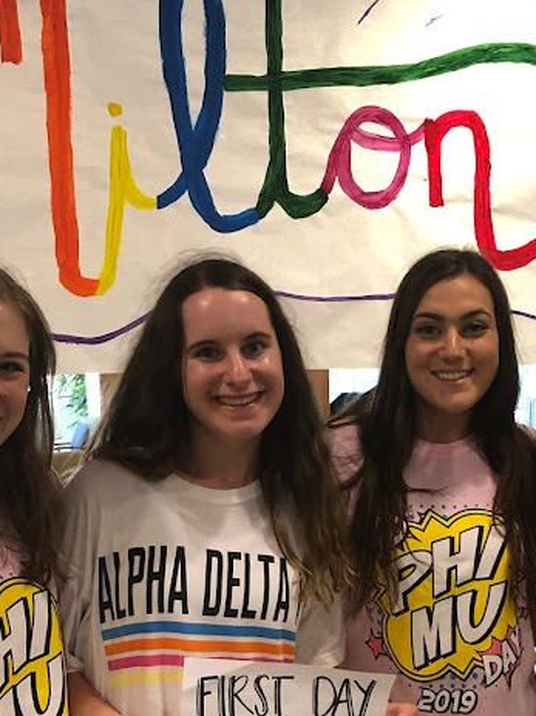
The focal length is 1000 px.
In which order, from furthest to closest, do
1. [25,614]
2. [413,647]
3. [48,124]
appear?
[48,124] > [413,647] > [25,614]

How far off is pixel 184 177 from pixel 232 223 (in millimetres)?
111

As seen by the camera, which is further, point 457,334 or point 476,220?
point 476,220

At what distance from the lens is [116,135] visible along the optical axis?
1.73 meters

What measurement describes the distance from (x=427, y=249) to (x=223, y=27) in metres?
0.52

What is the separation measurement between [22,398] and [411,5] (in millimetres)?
1101

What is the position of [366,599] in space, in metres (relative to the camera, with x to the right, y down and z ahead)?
(0.14, 0.34, 1.38)

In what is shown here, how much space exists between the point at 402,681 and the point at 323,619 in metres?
0.17

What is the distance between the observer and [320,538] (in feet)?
4.17

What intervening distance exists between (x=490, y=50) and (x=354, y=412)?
0.77 m

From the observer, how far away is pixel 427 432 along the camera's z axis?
1.50 meters

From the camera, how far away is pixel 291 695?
1150 mm

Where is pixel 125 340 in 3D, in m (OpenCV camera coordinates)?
(-0.24, -0.03, 1.73)

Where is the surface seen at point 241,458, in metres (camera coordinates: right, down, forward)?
(-0.03, 0.13, 1.30)

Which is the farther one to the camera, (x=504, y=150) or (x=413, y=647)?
(x=504, y=150)

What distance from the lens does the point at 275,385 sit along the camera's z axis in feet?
4.13

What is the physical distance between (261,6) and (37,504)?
1.00 metres

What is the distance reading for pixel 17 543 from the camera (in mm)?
1178

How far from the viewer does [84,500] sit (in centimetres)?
126

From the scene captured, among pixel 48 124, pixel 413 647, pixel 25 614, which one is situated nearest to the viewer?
pixel 25 614

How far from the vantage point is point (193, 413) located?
128 centimetres

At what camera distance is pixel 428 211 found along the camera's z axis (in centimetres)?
188

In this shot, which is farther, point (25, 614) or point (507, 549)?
point (507, 549)
